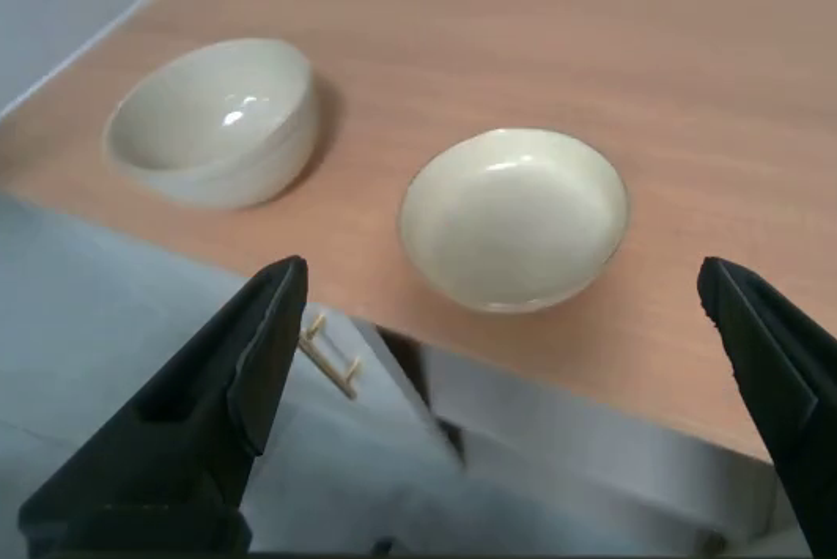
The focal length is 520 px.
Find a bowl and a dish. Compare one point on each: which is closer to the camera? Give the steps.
Bowl: pixel (213, 120), depth ≈ 41.0 cm
Dish: pixel (515, 216), depth ≈ 33.9 cm
Comparison: 33.9 < 41.0
Closer to the camera: dish
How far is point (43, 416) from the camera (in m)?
0.638
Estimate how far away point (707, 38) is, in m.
0.438
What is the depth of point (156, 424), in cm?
7.5
